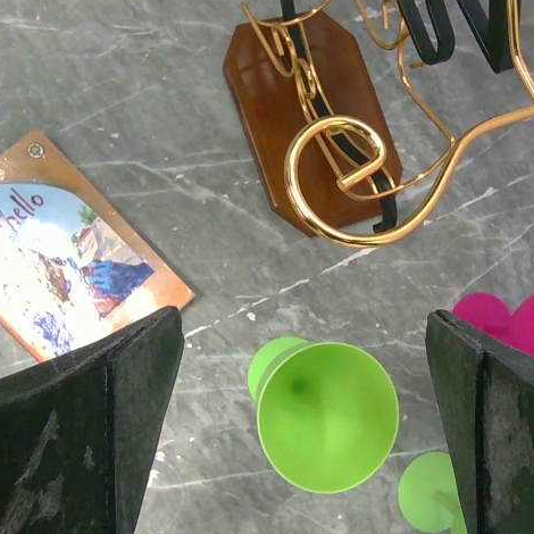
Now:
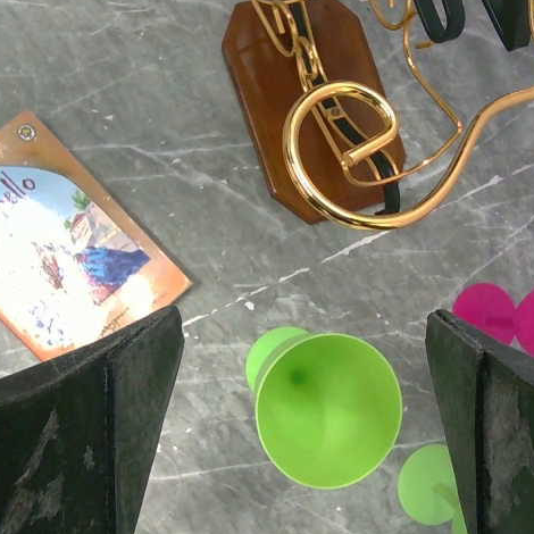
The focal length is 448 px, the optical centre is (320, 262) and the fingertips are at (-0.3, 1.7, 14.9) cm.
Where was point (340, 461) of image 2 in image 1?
[340, 467]
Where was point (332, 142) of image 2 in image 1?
[330, 158]
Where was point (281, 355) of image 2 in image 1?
[281, 363]
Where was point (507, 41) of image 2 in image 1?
[494, 63]
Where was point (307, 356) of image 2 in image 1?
[307, 364]
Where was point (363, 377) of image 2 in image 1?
[361, 385]
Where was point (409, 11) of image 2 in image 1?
[403, 33]
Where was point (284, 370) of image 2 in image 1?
[285, 379]
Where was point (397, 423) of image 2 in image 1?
[395, 426]
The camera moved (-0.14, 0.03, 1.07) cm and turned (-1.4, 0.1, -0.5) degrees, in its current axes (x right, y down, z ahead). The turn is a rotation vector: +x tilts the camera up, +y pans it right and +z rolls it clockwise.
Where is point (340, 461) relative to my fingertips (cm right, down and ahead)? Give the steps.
Same point in image 1: (340, 467)
Lens distortion: small
Without the rotation = (340, 467) rotated by (1.4, -0.1, 0.5) degrees = (337, 454)
Shift in y = 454 - 461 = -7 px, too small to triangulate
Depth by eye ~ 26.6 cm
Right of the camera = (x - centre x) * depth / focal length = (340 - 320) * 26.6 / 448 = 1.2 cm
Down from the camera = (y - centre y) * depth / focal length = (461 - 262) * 26.6 / 448 = 11.8 cm
Offset = (right, down, depth) - fingertips = (1.2, 11.8, 26.6) - (-0.3, 1.7, 14.9) = (1.5, 10.1, 11.7) cm
Between the fingers? no
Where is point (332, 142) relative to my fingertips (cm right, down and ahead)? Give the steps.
Same point in image 1: (330, 158)
Lens distortion: small
Without the rotation = (330, 158) rotated by (1.4, -0.1, 0.5) degrees = (330, 146)
Shift in y = 146 - 142 = 4 px, too small to triangulate
Depth by eye ~ 37.7 cm
Right of the camera = (x - centre x) * depth / focal length = (332 - 320) * 37.7 / 448 = 1.0 cm
Down from the camera = (y - centre y) * depth / focal length = (142 - 262) * 37.7 / 448 = -10.1 cm
Offset = (right, down, depth) - fingertips = (1.0, -10.1, 37.7) - (-0.3, 1.7, 14.9) = (1.3, -11.8, 22.8) cm
Between the fingers? no
